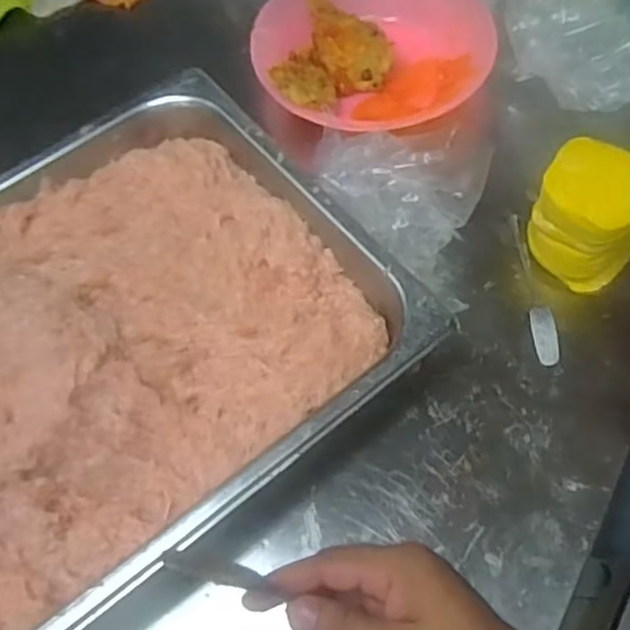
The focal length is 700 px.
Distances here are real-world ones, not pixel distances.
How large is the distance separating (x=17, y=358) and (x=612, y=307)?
43.6 cm

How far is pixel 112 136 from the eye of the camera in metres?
0.608

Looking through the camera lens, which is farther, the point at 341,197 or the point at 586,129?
the point at 586,129

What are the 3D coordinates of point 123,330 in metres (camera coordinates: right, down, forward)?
(-0.131, 0.013, 0.521)

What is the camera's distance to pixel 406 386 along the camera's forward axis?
0.522 meters

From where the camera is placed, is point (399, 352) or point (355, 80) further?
point (355, 80)

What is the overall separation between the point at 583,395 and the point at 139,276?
0.343 metres

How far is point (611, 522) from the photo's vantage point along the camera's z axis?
0.555 metres

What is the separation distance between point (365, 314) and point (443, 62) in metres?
0.311

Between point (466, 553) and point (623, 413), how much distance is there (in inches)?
6.20

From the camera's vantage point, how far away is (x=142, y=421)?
49.1 cm

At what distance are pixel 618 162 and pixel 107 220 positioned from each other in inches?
15.33

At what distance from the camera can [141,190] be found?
0.597 metres

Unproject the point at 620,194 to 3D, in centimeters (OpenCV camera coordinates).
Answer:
(22.3, -8.7, 49.5)

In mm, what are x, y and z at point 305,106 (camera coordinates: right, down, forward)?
(-4, -173, 617)

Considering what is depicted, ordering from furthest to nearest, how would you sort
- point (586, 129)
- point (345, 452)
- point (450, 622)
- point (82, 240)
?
point (586, 129) > point (82, 240) > point (345, 452) > point (450, 622)

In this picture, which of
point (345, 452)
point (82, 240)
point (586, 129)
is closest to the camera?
point (345, 452)

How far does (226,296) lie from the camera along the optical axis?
53.4cm

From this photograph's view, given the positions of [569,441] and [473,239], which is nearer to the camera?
[569,441]

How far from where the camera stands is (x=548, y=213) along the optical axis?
516mm

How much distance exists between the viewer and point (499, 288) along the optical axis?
553 mm

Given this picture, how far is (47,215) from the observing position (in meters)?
0.582

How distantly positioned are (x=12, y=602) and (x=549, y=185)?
455 mm
